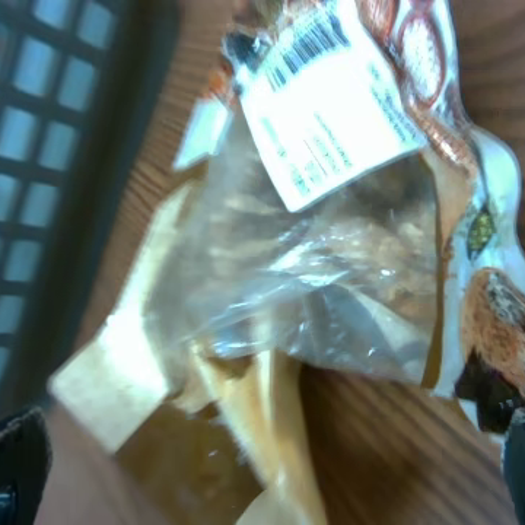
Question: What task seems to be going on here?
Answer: Possibly picking up or clearing away packaging.

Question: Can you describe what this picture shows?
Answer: A crumpled clear plastic food package with a barcode label and a piece of tan, paper-like material lie on a brown wood-grain surface beside a dark basket with a grid of openings.

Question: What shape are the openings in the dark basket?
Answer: They are roughly rectangular.

Question: how do i move the hand so it points straight at the white barcode label located at [321, 95], left/right and up/down
Answer: Right: 12 mm and up: 59 mm

